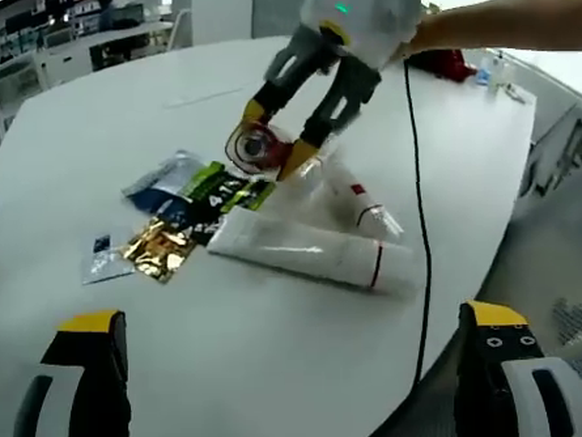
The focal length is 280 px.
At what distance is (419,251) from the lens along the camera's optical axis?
272 mm

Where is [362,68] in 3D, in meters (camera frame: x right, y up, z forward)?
(0.062, 0.124, 0.202)

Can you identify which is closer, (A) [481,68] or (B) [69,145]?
(B) [69,145]

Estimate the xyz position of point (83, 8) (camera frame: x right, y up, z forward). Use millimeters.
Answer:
(-3267, 3063, 2347)

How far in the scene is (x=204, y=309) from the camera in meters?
0.217

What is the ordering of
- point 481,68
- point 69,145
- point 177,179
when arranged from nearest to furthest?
point 177,179
point 69,145
point 481,68

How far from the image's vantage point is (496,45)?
18.2 centimetres

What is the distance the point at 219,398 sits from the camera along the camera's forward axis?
0.166 metres

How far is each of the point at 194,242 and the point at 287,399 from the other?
17.0cm

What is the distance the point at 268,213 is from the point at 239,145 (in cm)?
10.0

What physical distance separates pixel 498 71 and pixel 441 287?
1.385 metres

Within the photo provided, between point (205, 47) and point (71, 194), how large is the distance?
913 mm

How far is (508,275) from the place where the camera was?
24.9 centimetres

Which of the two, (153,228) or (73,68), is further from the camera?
(73,68)

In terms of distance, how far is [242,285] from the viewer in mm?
237

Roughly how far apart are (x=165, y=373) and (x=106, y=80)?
86.8 cm

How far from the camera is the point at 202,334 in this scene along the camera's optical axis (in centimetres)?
20.1

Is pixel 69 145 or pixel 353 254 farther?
pixel 69 145

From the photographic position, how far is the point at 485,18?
0.165 meters

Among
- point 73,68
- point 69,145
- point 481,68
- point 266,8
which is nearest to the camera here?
point 69,145

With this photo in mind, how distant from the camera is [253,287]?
236 mm

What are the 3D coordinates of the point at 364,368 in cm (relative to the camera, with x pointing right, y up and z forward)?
(5.6, -11.9, 18.8)

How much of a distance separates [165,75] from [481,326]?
0.844m
